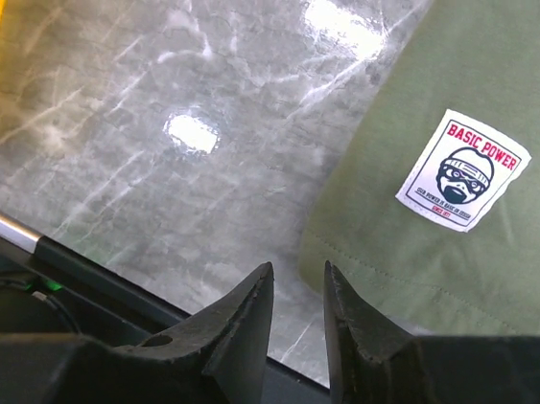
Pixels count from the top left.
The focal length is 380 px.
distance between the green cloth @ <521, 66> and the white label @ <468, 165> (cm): 4.3
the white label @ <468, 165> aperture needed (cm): 3.9
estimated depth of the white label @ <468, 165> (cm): 15.8
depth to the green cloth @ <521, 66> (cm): 14.9
